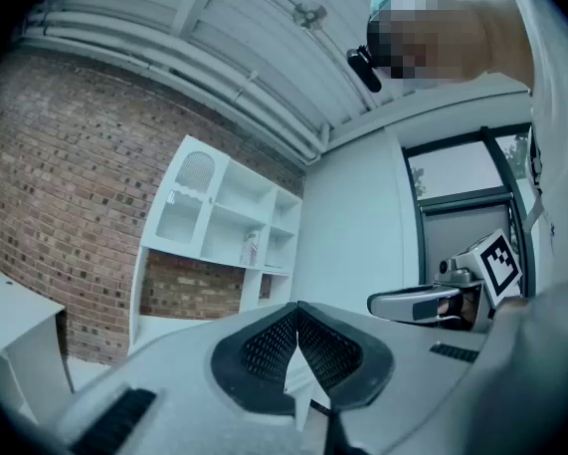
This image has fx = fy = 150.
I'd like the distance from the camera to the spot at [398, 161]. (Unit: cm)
102.7

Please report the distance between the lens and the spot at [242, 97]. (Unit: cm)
103.1

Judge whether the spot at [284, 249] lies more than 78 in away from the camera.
nope

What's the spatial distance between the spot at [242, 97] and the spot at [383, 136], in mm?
1375

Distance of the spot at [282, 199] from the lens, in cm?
129.2

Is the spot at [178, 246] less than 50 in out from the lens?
yep

